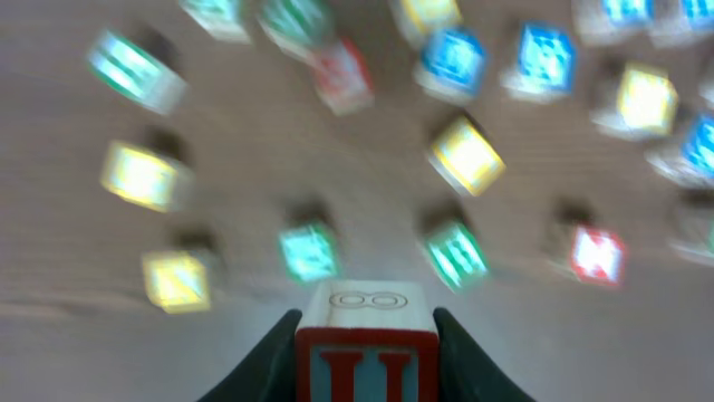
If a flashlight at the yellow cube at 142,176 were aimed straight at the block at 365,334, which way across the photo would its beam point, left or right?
Right.
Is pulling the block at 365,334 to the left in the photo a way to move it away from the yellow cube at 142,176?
No.
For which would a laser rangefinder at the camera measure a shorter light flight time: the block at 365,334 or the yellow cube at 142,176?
The block.
